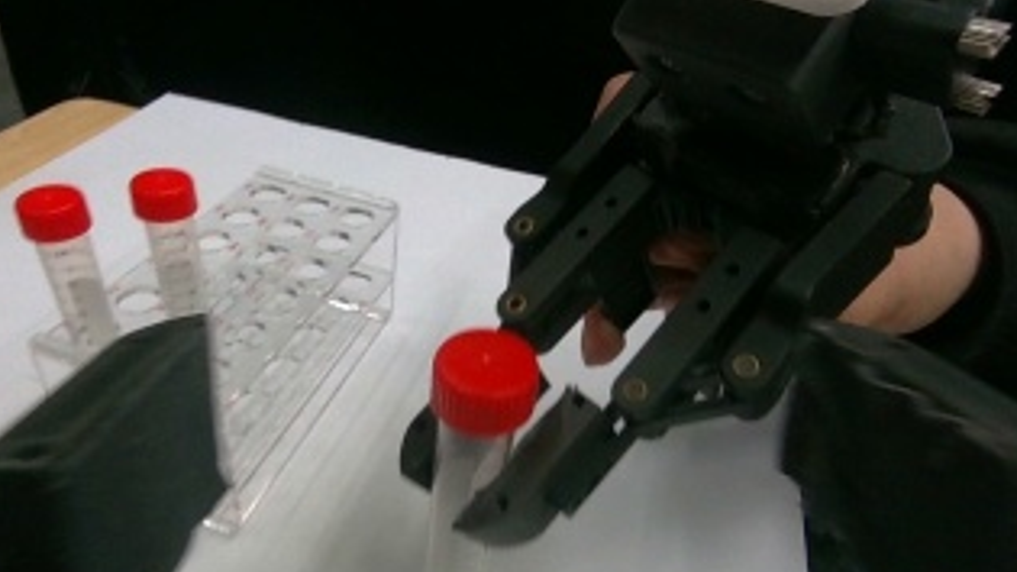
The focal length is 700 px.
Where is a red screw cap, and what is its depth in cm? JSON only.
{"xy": [53, 208], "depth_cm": 21.7}
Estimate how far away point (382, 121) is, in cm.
114.1
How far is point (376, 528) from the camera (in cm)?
28.5
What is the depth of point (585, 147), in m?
0.184
